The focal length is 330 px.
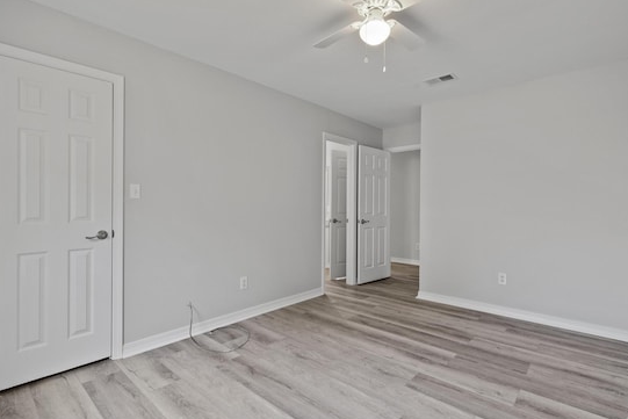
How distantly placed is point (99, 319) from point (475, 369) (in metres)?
2.80

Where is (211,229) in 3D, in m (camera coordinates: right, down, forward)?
(-0.98, 0.19, 3.17)

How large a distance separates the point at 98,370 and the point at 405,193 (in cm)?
587

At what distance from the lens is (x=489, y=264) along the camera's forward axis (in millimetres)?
3665

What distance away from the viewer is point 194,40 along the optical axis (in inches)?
103

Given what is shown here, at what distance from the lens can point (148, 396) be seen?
210cm

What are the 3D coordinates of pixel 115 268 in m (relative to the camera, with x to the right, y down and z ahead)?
(-1.52, 0.45, 2.55)

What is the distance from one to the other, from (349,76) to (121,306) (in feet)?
9.50

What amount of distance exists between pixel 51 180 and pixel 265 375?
1.99 metres

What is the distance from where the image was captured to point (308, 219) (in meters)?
4.16

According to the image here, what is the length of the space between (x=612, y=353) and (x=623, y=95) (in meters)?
2.23

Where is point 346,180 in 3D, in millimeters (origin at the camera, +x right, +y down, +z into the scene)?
(538, -480, 5309)

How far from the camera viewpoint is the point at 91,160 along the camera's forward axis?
7.93ft

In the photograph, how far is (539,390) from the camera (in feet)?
6.99

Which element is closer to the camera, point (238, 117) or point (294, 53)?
point (294, 53)

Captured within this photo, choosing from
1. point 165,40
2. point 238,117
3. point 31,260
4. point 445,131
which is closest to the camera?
point 31,260

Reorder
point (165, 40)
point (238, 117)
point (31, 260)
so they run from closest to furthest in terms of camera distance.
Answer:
point (31, 260)
point (165, 40)
point (238, 117)

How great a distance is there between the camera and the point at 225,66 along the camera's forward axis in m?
3.11

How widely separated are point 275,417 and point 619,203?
3368mm

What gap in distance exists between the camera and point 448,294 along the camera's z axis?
3.98 metres

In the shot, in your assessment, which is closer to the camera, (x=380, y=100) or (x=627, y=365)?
(x=627, y=365)

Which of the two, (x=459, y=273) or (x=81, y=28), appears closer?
(x=81, y=28)

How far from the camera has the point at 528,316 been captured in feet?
11.1
